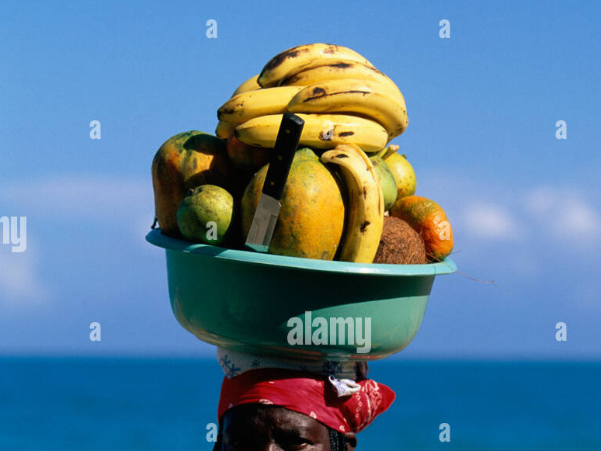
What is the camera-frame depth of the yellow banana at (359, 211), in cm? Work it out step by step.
Opposite edges: (346, 145), (367, 263)
True size across the view ≈ 29.8 cm
Size in pixels = √((367 - 346)² + (263 - 145)²) = 120 px
Focal length ≈ 1000 px
Distance = focal length × true size / size in pixels = 1000 × 29.8 / 120 = 248.3 cm
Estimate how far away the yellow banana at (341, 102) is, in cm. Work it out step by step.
Opposite edges: (293, 96), (406, 127)
True size across the view ≈ 30.7 cm
Size in pixels = √((406 - 293)² + (127 - 96)²) = 117 px
Distance = focal length × true size / size in pixels = 1000 × 30.7 / 117 = 262.4 cm
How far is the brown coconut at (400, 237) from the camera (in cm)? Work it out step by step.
Opposite edges: (373, 261), (426, 260)
True size across the view ≈ 13.9 cm
Size in pixels = √((426 - 373)² + (261 - 260)²) = 53 px
Distance = focal length × true size / size in pixels = 1000 × 13.9 / 53 = 262.3 cm
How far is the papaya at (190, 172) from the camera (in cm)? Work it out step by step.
Opposite edges: (177, 134), (177, 236)
True size across the view ≈ 27.0 cm
Size in pixels = 236 - 134 = 102 px
Distance = focal length × true size / size in pixels = 1000 × 27.0 / 102 = 264.7 cm
